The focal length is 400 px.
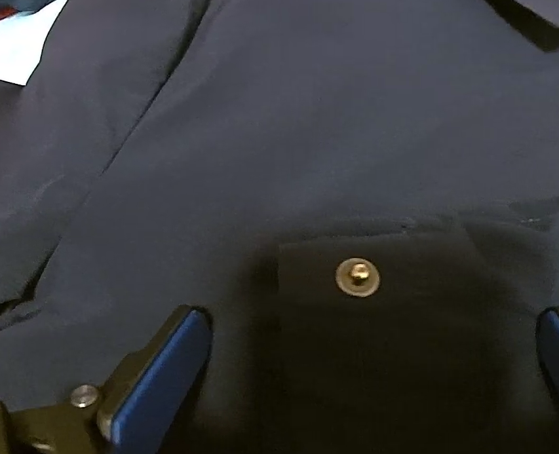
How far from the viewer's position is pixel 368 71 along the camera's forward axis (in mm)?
120

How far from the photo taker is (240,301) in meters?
0.105

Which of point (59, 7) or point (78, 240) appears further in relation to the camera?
point (59, 7)

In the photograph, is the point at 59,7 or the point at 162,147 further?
the point at 59,7

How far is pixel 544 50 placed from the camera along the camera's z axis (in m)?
0.121

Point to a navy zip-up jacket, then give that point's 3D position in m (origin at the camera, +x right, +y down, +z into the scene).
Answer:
(375, 112), at (0.027, -0.034, 0.115)

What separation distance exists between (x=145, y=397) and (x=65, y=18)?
0.519 feet

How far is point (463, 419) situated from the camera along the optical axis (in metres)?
0.078

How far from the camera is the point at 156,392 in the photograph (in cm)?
8.3

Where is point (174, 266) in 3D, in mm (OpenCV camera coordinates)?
(-29, 11, 109)

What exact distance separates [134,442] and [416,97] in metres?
0.119

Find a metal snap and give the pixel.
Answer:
[355,277]

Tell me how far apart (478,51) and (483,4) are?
0.033 metres

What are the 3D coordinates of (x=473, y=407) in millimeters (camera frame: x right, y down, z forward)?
(42, 42, 79)

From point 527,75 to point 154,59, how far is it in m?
0.131

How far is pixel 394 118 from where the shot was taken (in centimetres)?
11.4

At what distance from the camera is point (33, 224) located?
0.111 metres

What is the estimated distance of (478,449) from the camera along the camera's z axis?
0.073 metres
